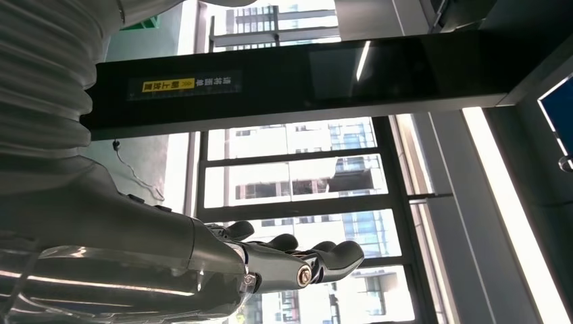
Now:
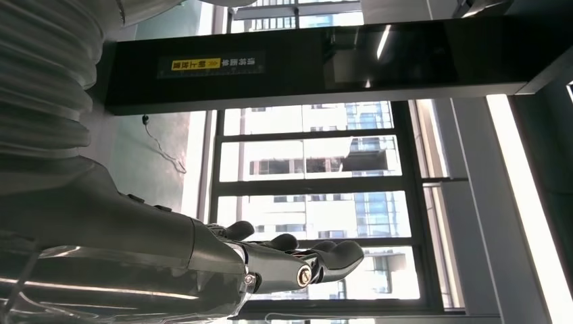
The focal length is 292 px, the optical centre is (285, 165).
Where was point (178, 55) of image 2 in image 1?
[150, 76]
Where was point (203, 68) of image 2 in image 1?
[176, 89]
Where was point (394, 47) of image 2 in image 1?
[374, 63]
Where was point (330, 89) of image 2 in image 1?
[311, 106]
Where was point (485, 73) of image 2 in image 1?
[466, 86]
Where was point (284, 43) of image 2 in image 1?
[262, 61]
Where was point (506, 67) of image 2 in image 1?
[485, 79]
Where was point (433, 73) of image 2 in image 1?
[414, 87]
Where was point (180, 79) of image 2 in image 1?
[151, 100]
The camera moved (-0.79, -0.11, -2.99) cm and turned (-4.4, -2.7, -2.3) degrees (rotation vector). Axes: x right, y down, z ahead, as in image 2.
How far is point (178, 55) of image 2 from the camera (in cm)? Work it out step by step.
In image 1: (150, 76)
Lens distortion: small
With the camera's turn undone = (150, 76) rotated by (4.4, 2.7, 2.3) degrees = (167, 48)
Disparity in x = 167 - 178 = -11 px
Pixels from centre = 167 - 285 = -118 px
Depth = (focal length * move right - pixels from centre * move ahead) / disparity = (292 * (-0.79) - (-118) * (-2.99)) / (-11) = (-230.68 - 352.82) / (-11) = -583.5 / (-11) = 53.0 cm
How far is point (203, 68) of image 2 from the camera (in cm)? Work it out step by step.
In image 1: (176, 89)
Lens distortion: small
With the camera's turn undone = (176, 89) rotated by (4.4, 2.7, 2.3) degrees = (193, 62)
Disparity in x = 193 - 203 = -10 px
Pixels from centre = 193 - 285 = -92 px
Depth = (focal length * move right - pixels from centre * move ahead) / disparity = (292 * (-0.79) - (-92) * (-2.99)) / (-10) = (-230.68 - 275.08) / (-10) = -505.76 / (-10) = 50.6 cm
